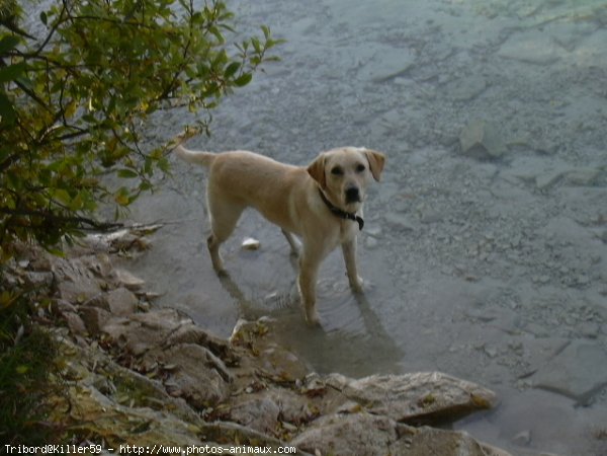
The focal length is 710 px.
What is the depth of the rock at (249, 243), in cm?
587.5
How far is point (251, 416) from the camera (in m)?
3.670
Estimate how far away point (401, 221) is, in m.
5.785
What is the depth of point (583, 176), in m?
5.895
